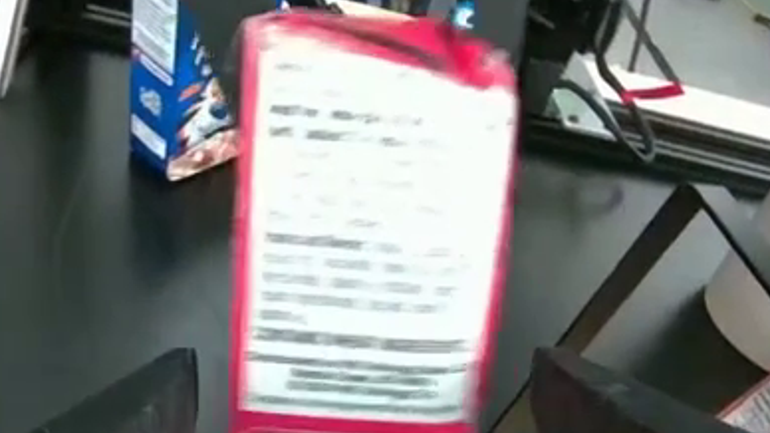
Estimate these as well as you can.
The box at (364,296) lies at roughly 94 millimetres from the camera.
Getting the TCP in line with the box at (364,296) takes 4 millimetres to the left and 20 millimetres up.
